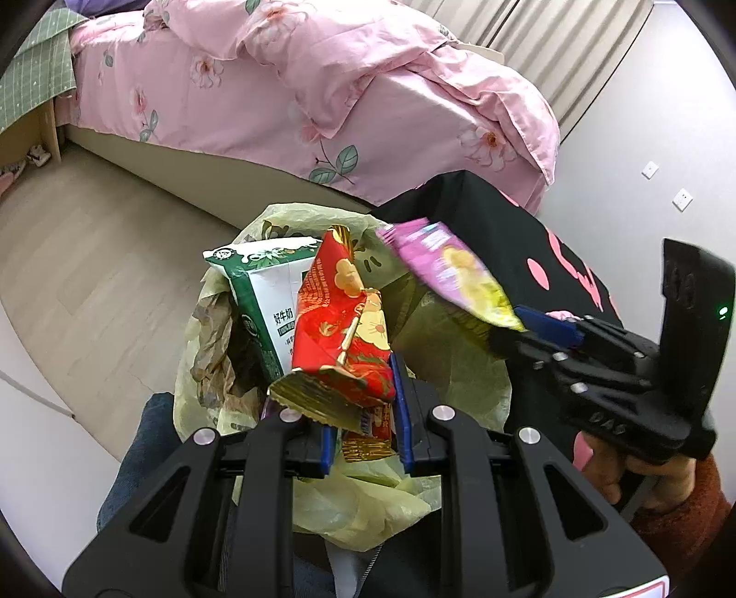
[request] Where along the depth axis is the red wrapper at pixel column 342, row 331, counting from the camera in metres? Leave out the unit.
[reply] 0.082
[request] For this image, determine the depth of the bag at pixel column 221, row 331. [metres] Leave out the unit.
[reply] 0.129
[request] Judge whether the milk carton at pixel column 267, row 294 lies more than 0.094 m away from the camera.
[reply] yes
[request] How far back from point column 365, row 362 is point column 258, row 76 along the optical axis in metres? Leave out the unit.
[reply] 0.315
